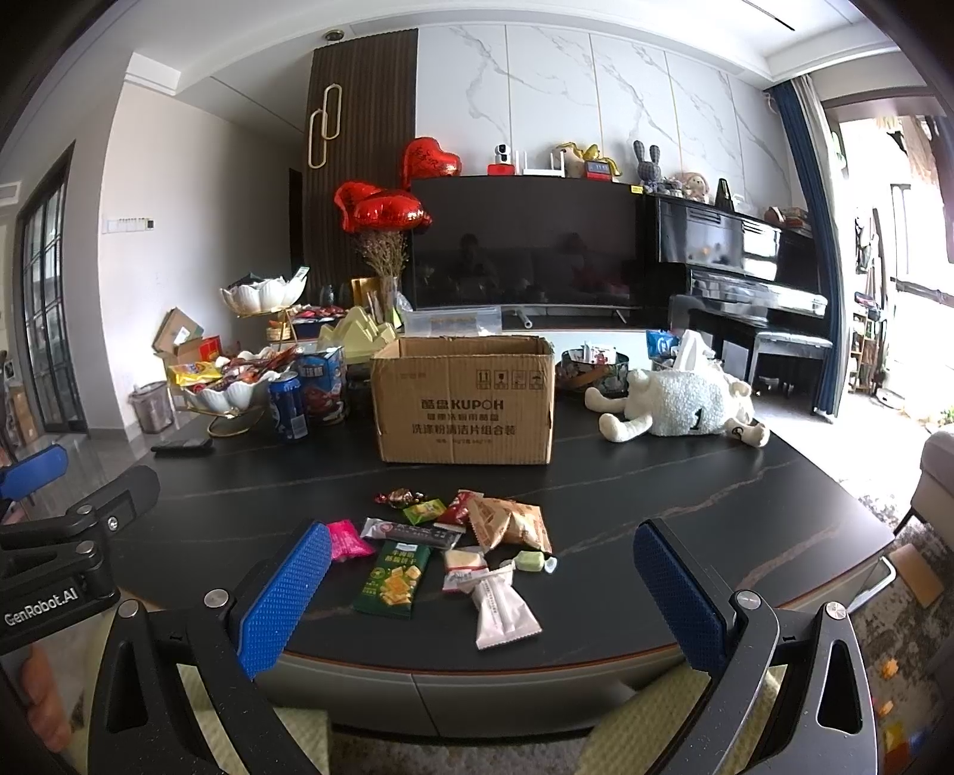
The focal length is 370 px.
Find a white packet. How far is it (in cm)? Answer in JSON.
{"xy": [505, 620], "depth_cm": 25.6}
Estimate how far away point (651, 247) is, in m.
1.675
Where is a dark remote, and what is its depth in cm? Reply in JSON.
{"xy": [186, 445], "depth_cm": 52.7}
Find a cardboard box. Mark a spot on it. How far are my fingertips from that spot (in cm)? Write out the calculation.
Where the fingertips would meet: pixel (485, 511), depth ~ 12.9 cm
Cardboard box: pixel (452, 399), depth ~ 46.4 cm
Ahead = object depth - fingertip depth = 46.4 - 12.9 = 33.5 cm
Right of the fingertips ~ -4.0 cm
Down from the fingertips ~ -5.0 cm
Straight-line distance = sqrt(ahead**2 + right**2 + down**2) = sqrt(33.5**2 + (-4.0)**2 + (-5.0)**2) = 34.1 cm
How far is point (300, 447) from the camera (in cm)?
56.0
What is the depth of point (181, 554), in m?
0.300
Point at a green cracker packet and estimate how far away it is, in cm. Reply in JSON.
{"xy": [389, 590], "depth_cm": 29.0}
